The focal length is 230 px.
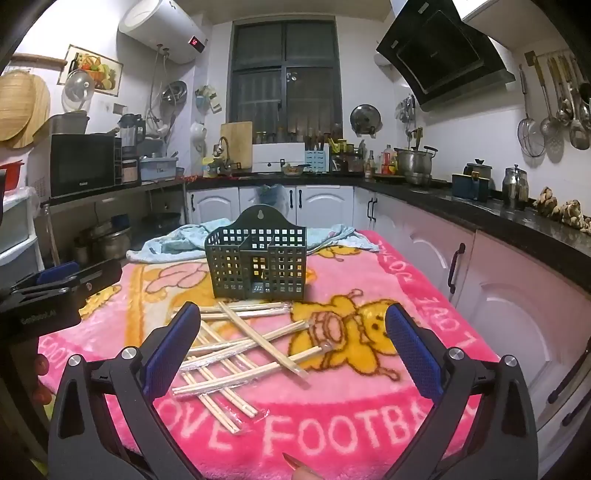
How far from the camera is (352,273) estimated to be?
49.3 cm

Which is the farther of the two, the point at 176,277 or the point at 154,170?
the point at 154,170

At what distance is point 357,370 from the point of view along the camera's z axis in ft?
0.780

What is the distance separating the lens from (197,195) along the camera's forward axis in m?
1.582

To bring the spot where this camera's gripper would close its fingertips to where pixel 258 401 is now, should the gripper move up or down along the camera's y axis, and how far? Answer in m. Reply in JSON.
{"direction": "down", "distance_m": 0.134}

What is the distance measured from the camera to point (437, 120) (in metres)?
1.159

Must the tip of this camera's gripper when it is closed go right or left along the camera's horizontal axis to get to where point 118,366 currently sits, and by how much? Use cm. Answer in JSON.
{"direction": "left", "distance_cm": 6.3}

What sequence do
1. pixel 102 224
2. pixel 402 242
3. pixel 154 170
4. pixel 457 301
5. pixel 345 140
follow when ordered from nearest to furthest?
pixel 457 301, pixel 402 242, pixel 102 224, pixel 154 170, pixel 345 140

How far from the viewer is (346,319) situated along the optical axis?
1.120ft

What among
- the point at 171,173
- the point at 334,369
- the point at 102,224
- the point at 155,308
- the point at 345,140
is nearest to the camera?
the point at 334,369

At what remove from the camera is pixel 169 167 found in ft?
4.556

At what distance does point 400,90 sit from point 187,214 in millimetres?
2173

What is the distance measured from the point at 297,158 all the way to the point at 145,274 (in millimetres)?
1783

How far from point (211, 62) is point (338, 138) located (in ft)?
5.192

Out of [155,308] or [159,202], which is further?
[159,202]

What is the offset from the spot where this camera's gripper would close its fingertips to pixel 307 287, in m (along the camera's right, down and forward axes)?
(0.027, 0.053, 0.314)

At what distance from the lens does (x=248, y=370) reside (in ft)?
0.790

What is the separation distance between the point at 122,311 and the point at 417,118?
2.060 metres

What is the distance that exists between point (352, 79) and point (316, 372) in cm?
235.8

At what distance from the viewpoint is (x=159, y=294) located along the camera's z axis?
1.320ft

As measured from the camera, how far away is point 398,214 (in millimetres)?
815

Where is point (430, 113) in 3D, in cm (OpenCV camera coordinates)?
(99.1, -92.5, 121.7)

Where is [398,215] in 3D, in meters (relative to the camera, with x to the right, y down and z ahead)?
(0.410, -0.106, 0.815)

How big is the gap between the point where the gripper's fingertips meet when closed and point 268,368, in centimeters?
16.0

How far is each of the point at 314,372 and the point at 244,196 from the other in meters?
1.467

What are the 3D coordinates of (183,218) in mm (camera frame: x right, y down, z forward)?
(-857, -188, 1611)

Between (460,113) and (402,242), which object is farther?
(460,113)
